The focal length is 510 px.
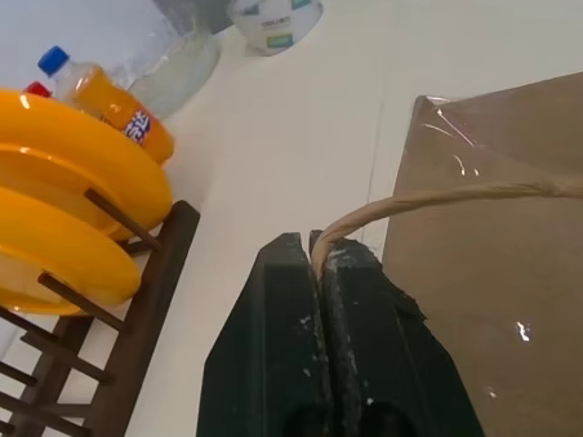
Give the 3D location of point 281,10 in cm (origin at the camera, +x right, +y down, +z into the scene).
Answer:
(-1.0, -21.3, 51.3)

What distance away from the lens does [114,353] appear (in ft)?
1.176

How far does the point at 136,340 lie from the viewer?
35.8cm

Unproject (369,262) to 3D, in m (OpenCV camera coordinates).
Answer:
(0.012, 0.007, 0.080)

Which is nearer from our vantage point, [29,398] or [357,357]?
[357,357]

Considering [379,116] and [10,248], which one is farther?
[379,116]

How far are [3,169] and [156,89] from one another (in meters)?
0.271

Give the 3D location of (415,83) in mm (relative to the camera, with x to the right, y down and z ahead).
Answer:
(92, -100, 377)

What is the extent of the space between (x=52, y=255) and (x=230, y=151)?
0.696 ft

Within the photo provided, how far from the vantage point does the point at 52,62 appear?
0.461 meters

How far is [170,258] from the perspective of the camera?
398 mm

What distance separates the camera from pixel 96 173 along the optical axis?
352mm

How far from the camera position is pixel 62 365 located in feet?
1.330

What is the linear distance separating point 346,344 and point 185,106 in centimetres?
58.1

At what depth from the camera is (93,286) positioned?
342 mm

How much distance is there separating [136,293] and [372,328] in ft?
1.108

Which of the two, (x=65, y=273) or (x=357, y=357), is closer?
(x=357, y=357)

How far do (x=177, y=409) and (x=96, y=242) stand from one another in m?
0.117

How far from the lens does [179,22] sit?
2.123 feet

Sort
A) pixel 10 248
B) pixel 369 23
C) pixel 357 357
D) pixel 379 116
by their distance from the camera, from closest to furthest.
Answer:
1. pixel 357 357
2. pixel 10 248
3. pixel 379 116
4. pixel 369 23

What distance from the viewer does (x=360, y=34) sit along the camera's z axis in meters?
0.469

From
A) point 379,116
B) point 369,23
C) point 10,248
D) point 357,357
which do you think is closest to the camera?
point 357,357

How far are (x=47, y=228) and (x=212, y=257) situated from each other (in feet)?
0.436
